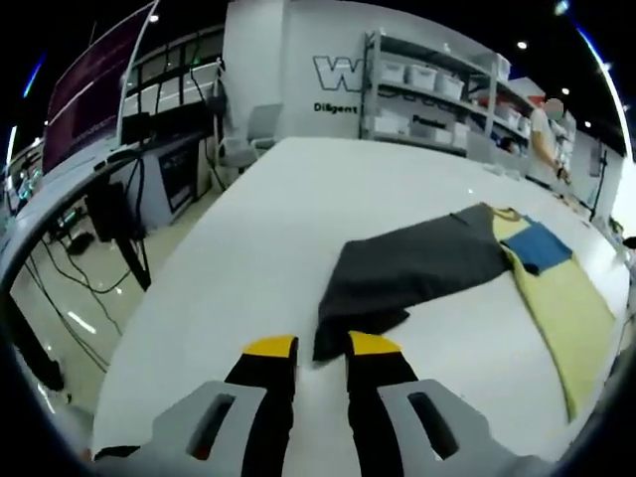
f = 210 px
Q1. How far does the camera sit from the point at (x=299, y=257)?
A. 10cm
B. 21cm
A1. B. 21cm

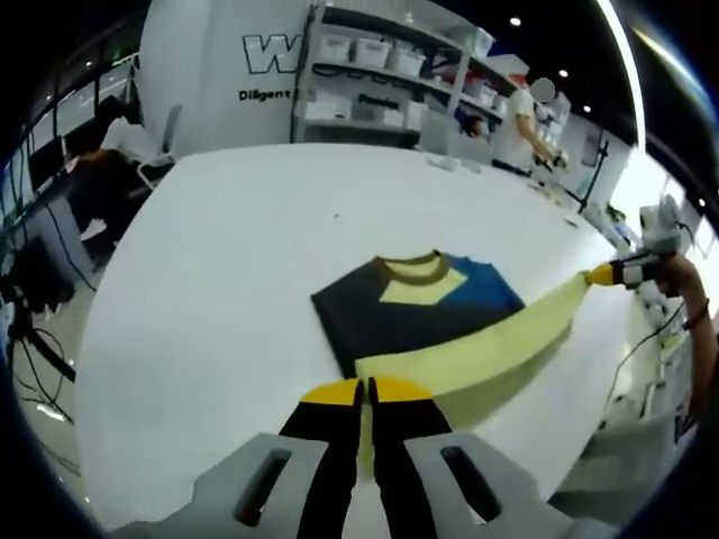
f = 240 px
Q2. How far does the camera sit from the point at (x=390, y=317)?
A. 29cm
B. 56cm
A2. A. 29cm

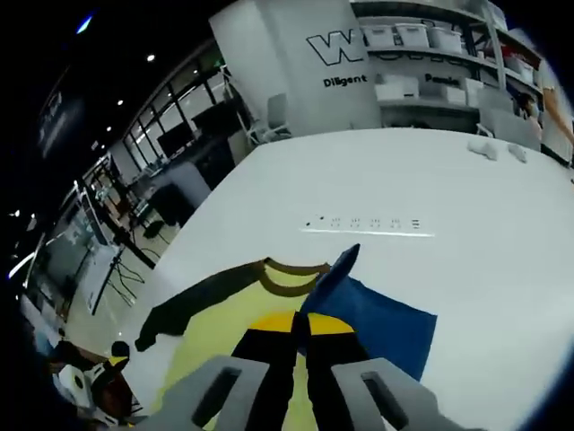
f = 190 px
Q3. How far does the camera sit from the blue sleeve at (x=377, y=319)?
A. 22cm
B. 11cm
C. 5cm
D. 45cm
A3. A. 22cm

